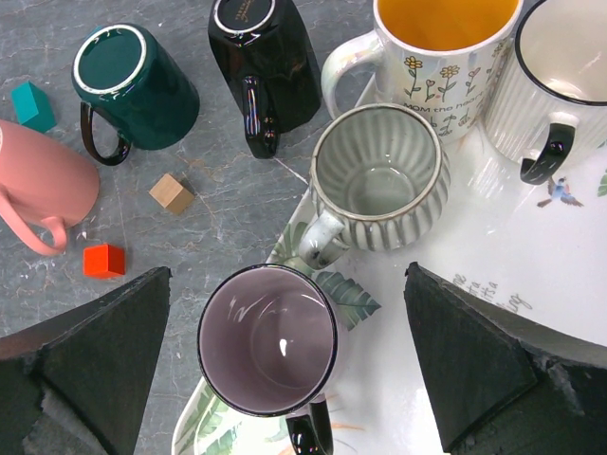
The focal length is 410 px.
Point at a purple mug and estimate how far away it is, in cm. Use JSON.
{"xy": [271, 331], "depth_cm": 32.8}
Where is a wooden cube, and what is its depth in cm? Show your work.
Pixel: (171, 194)
Endpoints: (158, 183), (185, 207)
Apparent size = √((185 - 158)² + (207 - 183)²) = 36 px
Actual size ≈ 3.3 cm
Distance from the camera = focal length × actual size / apparent size = 410 × 3.3 / 36 = 37.6 cm
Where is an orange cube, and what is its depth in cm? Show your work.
Pixel: (104, 256)
Endpoints: (104, 245), (104, 278)
Apparent size = 278 - 245 = 33 px
Actual size ≈ 2.9 cm
Distance from the camera = focal length × actual size / apparent size = 410 × 2.9 / 33 = 36.0 cm
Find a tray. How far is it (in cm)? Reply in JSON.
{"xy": [584, 265], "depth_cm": 29.7}
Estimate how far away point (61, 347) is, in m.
0.079
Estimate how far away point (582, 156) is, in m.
0.302
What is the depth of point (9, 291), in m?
0.405
